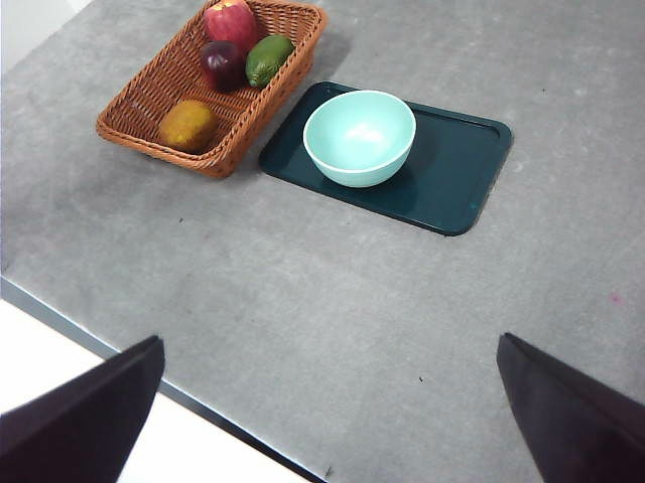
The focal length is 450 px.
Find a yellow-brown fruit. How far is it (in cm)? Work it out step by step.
Location: (187, 126)
Edges: (164, 117), (212, 134)
Span in pixels = √((212 − 164)² + (134 − 117)²) = 51 px
Physical span ≈ 5.9 cm
Depth = focal length × physical span / span in pixels = 450 × 5.9 / 51 = 52.1 cm
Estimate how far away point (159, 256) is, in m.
0.508
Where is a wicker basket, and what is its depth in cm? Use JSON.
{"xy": [150, 95], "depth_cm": 59.6}
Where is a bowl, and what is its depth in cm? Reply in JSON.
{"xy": [360, 138], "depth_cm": 53.2}
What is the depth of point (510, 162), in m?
0.503
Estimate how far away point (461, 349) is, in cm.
40.5
